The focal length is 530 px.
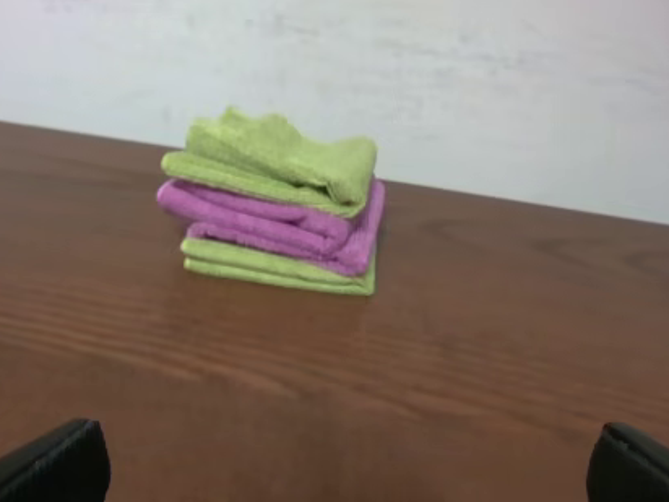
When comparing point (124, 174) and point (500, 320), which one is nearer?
point (500, 320)

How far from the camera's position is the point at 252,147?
39.3 cm

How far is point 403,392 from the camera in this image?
1.108ft

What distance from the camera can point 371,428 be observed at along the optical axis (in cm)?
31.0

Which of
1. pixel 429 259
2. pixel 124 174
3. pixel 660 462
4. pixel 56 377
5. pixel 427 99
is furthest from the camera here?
pixel 427 99

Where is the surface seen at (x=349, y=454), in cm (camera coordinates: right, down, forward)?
(0.9, 11.4, 29.3)

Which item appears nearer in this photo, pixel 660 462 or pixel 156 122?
pixel 660 462

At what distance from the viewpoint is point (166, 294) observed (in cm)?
39.9

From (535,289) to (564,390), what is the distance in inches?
4.82

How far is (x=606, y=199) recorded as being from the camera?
0.632 meters

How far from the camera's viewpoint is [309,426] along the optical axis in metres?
0.306

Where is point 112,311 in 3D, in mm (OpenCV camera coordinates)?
(-157, 43, 376)

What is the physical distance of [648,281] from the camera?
0.491 metres

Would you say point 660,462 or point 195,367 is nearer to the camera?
point 660,462

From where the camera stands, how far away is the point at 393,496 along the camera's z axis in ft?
0.894

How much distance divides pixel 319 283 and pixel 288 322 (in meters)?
0.045

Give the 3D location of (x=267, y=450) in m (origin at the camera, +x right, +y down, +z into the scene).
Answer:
(-0.037, 0.110, 0.289)

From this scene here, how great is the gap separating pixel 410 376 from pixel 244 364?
0.110m

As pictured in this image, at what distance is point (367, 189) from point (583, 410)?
0.221 meters

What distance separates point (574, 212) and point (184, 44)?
500mm

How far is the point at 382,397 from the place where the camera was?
1.088 ft

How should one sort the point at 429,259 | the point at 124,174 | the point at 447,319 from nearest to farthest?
the point at 447,319 < the point at 429,259 < the point at 124,174

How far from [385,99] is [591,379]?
0.394 metres
